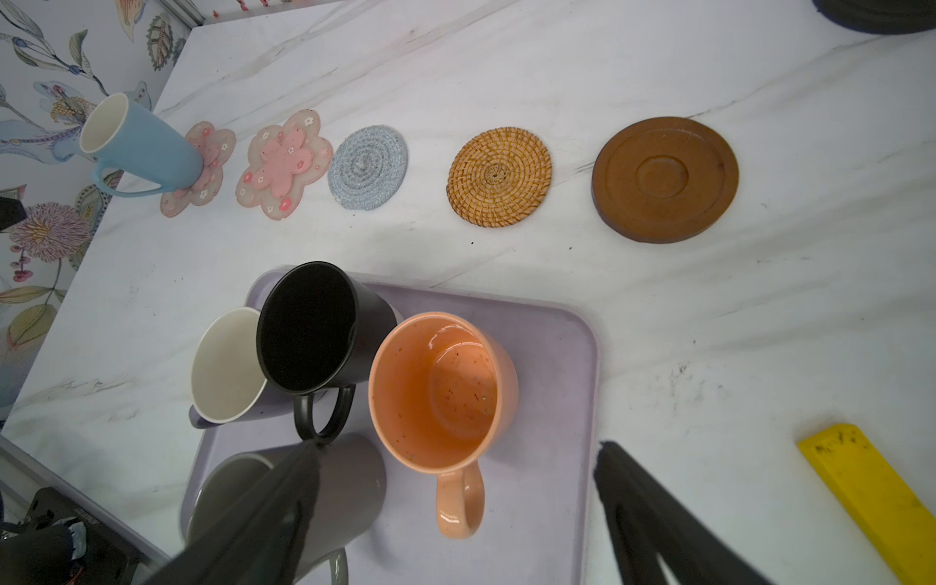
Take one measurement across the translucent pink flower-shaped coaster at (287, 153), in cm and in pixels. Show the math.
Physical span ≈ 14.9 cm
Edges: (245, 207), (320, 119)
Span in pixels = √((320 − 245)² + (207 − 119)²) = 116 px
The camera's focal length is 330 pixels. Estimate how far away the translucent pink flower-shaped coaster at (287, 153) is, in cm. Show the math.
Distance from the camera = focal length × physical span / span in pixels = 330 × 14.9 / 116 = 42.4 cm
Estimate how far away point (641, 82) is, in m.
0.32
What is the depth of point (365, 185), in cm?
38.3
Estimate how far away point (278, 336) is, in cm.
25.3
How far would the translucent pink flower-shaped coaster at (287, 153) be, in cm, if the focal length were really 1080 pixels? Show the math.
Distance from the camera = focal length × physical span / span in pixels = 1080 × 14.9 / 116 = 138.7 cm
